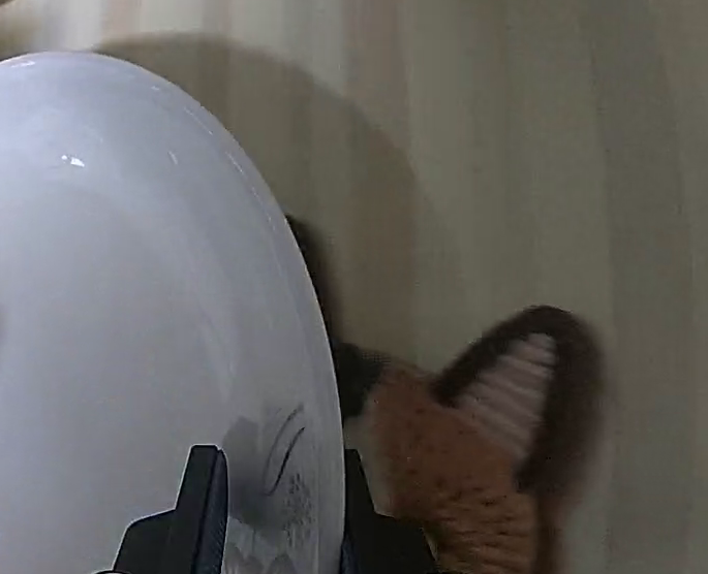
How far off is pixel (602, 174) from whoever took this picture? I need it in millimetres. 122 millimetres
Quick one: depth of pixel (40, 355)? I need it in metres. 0.17 metres
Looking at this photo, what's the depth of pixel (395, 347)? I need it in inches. 5 inches
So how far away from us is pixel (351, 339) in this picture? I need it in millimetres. 136 millimetres
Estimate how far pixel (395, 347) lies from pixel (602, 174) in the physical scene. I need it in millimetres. 56 millimetres
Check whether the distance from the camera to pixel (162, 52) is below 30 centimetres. yep
